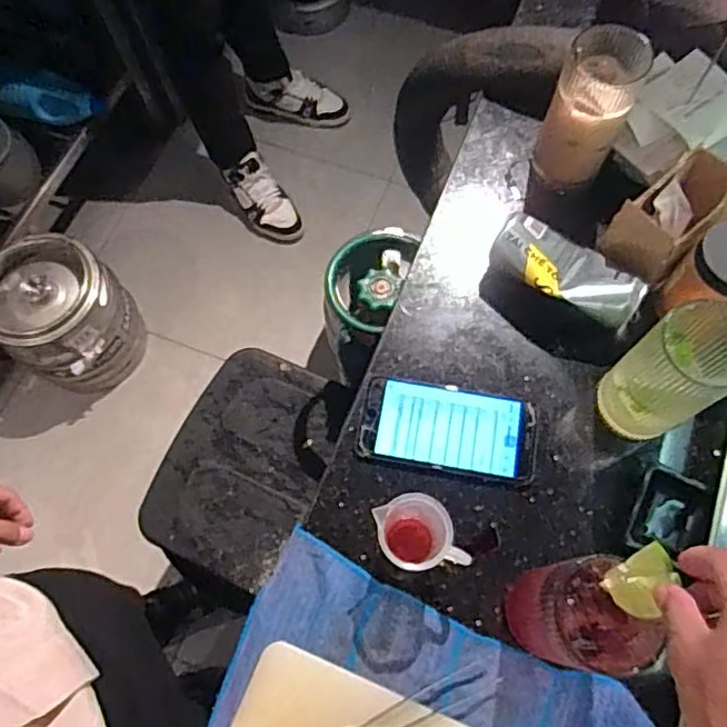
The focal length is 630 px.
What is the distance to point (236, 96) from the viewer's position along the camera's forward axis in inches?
60.11

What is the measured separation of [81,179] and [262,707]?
140.2cm

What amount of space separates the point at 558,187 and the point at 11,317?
102.7cm

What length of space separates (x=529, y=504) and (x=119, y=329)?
962 mm

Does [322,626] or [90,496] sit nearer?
[322,626]

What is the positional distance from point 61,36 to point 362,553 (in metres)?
1.42

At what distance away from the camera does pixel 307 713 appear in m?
0.47

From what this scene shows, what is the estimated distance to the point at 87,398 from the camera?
4.419ft

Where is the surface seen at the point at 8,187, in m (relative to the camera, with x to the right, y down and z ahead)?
(-0.705, -0.350, 1.258)

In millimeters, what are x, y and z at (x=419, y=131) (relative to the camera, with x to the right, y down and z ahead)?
(73, -300, 820)

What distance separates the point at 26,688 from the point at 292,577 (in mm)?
222

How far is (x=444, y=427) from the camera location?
1.806ft

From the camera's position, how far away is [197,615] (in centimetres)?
116.2

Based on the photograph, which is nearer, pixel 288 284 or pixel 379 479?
pixel 379 479

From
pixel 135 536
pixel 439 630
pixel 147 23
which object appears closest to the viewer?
pixel 439 630

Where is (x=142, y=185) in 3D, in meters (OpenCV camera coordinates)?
(-0.548, -0.443, 1.573)

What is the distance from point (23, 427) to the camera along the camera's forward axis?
4.354 feet

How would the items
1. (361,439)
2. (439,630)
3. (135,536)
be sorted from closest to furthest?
(439,630) → (361,439) → (135,536)

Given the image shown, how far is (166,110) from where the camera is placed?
60.29 inches

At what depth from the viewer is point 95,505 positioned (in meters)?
1.27

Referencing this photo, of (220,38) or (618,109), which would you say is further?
(220,38)

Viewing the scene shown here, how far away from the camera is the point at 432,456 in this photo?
541 mm

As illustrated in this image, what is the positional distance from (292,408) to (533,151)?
0.48 meters
